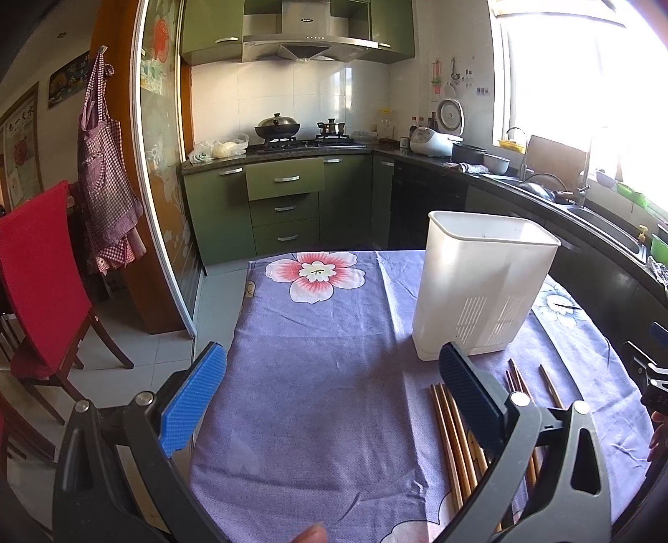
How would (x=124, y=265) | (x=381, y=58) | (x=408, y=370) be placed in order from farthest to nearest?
(x=381, y=58)
(x=124, y=265)
(x=408, y=370)

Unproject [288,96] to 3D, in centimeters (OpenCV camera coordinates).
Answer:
(-35.5, -144.2, 171.2)

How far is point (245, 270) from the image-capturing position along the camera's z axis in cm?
179.0

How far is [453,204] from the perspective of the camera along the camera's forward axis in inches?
41.62

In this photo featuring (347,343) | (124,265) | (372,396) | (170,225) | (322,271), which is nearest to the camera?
(372,396)

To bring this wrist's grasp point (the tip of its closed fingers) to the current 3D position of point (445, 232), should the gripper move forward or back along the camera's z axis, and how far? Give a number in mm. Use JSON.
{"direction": "forward", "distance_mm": 59}

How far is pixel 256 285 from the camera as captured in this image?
1.329ft

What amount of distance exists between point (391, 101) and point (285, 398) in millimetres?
2469

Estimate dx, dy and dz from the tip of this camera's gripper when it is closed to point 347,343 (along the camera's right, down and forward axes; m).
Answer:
(0.019, 0.049, 0.170)

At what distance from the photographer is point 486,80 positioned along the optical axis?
106.3cm

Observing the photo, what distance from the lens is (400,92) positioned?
1799 mm

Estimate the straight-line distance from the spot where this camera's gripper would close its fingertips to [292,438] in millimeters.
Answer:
138

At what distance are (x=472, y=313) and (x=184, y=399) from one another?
0.25 meters

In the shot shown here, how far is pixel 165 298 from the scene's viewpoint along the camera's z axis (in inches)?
42.78

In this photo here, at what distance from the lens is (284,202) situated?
1615 millimetres

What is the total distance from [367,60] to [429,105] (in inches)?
29.66

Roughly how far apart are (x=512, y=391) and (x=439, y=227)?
20.7cm

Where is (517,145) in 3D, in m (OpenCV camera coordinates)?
(1.077, -0.746, 1.066)

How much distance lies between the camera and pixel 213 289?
159.8cm

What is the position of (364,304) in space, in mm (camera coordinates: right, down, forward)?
(46, 44, 362)

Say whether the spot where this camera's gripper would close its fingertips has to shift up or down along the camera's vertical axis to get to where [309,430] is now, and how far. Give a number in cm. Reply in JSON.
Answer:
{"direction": "down", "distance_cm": 11.0}

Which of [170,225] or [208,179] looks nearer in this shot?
[170,225]

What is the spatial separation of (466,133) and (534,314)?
1599 millimetres

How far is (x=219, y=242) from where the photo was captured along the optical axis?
5.345 feet

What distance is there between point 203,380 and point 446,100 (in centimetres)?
183.9

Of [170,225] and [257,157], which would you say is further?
[257,157]

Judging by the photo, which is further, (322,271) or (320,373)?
(322,271)
